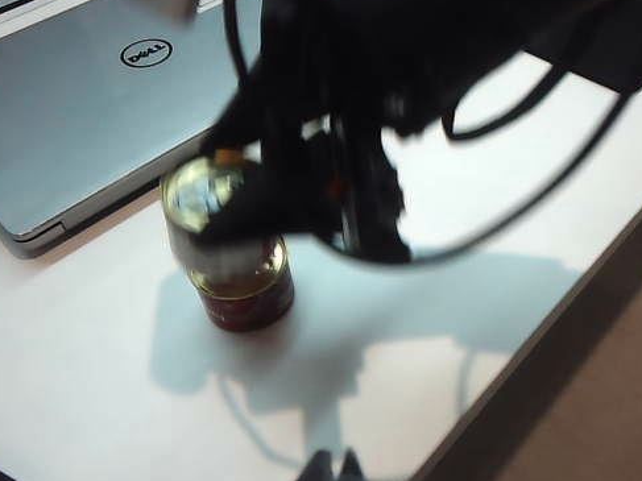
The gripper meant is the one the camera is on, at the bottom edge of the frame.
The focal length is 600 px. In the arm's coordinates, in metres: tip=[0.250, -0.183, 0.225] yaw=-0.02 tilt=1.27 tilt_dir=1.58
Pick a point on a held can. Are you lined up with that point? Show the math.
Held can: pixel (204, 197)
Spot straight below the gripper: below the picture
Gap right in the picture: about -0.085 m
Gap up in the picture: about 0.162 m
Picture right, in the arm's axes = (cos(yaw), sin(yaw)) = (cos(-0.02), sin(-0.02)) = (1.000, -0.020)
Picture up, in the arm's axes = (-sin(yaw), cos(yaw)) = (0.020, 1.000)
Move = gap right * picture right + gap up * picture up = -0.085 * (1.000, -0.020) + 0.162 * (0.020, 1.000) = (-0.082, 0.164) m
Goal = tip + move = (0.250, -0.183) + (-0.082, 0.164) = (0.168, -0.019) m
Distance to move = sqrt((-0.082)^2 + 0.164^2) = 0.183 m
Lined up (within 0.02 m)? 0.183 >= 0.02, so no
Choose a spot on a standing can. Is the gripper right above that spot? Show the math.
Standing can: pixel (248, 297)
Spot straight below the gripper: below the picture
Gap right in the picture: about -0.079 m
Gap up in the picture: about 0.154 m
Picture right, in the arm's axes = (cos(yaw), sin(yaw)) = (cos(-0.02), sin(-0.02)) = (1.000, -0.020)
Picture up, in the arm's axes = (-sin(yaw), cos(yaw)) = (0.020, 1.000)
Move = gap right * picture right + gap up * picture up = -0.079 * (1.000, -0.020) + 0.154 * (0.020, 1.000) = (-0.076, 0.156) m
Goal = tip + move = (0.250, -0.183) + (-0.076, 0.156) = (0.174, -0.027) m
Distance to move = sqrt((-0.076)^2 + 0.156^2) = 0.174 m
Lined up (within 0.02 m)? 0.174 >= 0.02, so no
